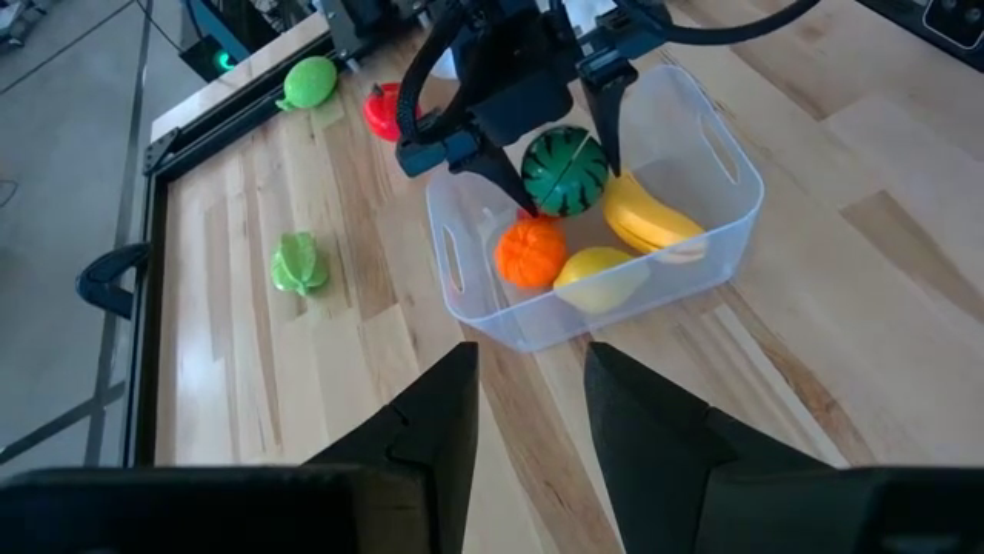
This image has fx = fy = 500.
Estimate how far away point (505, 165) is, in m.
0.31
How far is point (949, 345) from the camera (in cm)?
27.0
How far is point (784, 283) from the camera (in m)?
0.32
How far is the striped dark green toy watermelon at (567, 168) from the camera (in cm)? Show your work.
Real size ≈ 5.5 cm
Edges: (530, 193), (599, 147)
Size in the image = √((599 − 530)² + (193 − 147)²) = 83 px
Distance from the camera = focal length × real size / size in the image = 500 × 5.5 / 83 = 33.1 cm
